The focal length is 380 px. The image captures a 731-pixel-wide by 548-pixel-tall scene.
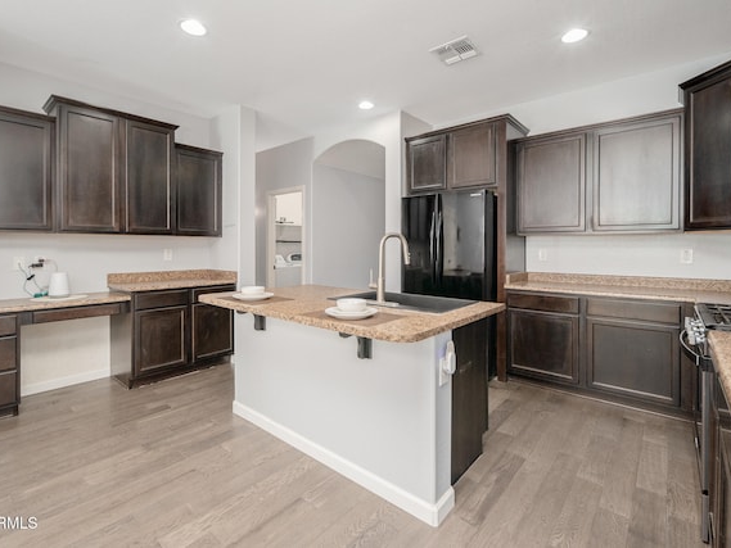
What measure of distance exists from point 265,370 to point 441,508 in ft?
4.49

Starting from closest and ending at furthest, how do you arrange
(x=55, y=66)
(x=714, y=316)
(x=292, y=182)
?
(x=714, y=316) < (x=55, y=66) < (x=292, y=182)

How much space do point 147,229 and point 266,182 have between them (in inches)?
108

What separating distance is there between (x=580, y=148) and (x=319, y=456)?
3187 millimetres

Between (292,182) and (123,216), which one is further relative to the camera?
(292,182)

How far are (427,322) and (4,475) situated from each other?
94.5 inches

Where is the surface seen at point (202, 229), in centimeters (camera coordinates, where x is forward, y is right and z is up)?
(400, -172, 47)

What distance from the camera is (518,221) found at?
3.68 meters

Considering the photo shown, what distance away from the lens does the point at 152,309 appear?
3.38m

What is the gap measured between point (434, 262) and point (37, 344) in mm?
3561

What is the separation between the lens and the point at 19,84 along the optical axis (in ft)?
10.2

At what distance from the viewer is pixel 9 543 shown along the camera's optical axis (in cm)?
155

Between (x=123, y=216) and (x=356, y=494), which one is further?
(x=123, y=216)

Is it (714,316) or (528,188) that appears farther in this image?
(528,188)

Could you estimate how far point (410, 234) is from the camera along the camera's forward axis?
386 centimetres

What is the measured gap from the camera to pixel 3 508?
1747 mm

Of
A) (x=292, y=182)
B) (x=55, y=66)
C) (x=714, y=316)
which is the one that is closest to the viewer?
(x=714, y=316)

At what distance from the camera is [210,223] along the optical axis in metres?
4.07

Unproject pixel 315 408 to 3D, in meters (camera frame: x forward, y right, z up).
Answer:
(2.25, -0.30, -0.79)

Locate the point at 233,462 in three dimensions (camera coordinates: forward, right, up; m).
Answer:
(2.17, -0.76, -1.07)

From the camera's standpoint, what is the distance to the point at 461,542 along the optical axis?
162cm

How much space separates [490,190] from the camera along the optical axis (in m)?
3.52

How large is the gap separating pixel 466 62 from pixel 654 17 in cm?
119
